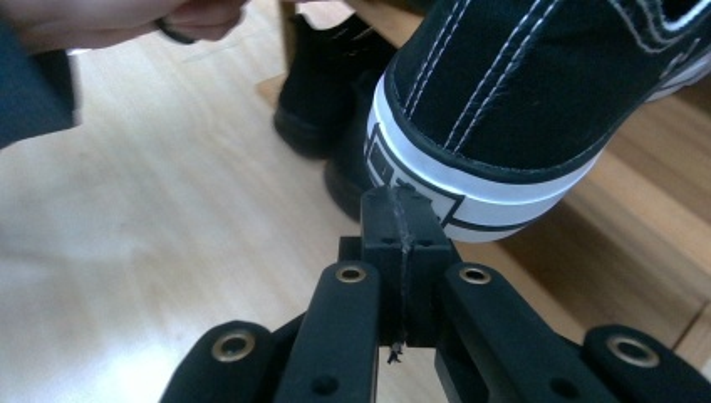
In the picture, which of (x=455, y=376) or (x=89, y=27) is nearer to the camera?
(x=455, y=376)

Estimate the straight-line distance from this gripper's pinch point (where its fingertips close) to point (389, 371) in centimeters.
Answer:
20.4

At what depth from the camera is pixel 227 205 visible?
1.107 ft

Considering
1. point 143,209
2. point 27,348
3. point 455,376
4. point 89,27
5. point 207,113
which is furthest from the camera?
point 207,113

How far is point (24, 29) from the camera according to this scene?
0.478 ft

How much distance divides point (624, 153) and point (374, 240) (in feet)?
0.446

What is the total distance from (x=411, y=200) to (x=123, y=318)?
0.273 meters

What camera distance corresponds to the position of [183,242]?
315 millimetres

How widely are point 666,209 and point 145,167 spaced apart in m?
0.388

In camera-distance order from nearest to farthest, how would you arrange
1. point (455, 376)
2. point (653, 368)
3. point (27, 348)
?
point (653, 368)
point (455, 376)
point (27, 348)

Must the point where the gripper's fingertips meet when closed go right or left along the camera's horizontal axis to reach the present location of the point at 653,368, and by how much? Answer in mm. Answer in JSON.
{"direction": "right", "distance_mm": 34}

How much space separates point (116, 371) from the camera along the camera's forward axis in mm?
259

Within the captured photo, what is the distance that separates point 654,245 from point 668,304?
254mm

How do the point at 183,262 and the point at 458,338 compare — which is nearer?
the point at 458,338

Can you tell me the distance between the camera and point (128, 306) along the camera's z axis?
28.3 centimetres

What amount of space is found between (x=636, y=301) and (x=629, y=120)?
8.94 inches

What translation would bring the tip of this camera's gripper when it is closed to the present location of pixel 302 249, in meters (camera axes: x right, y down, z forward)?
(-0.055, 0.036, 0.209)

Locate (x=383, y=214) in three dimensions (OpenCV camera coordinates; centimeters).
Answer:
(0.7, 0.3, 9.6)

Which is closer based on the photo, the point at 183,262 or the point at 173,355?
the point at 173,355

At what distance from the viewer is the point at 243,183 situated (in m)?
0.351

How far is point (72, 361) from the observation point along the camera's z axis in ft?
0.855

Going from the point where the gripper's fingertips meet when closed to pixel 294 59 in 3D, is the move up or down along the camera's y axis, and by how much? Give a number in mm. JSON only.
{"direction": "up", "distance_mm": 122}

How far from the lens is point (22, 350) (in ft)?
0.860

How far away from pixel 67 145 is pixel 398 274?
1.340 feet

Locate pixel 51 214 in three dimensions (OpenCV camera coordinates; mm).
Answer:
(-267, 12, 318)

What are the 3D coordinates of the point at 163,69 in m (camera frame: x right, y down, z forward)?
(-0.224, -0.153, 0.424)

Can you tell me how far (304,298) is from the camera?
0.980ft
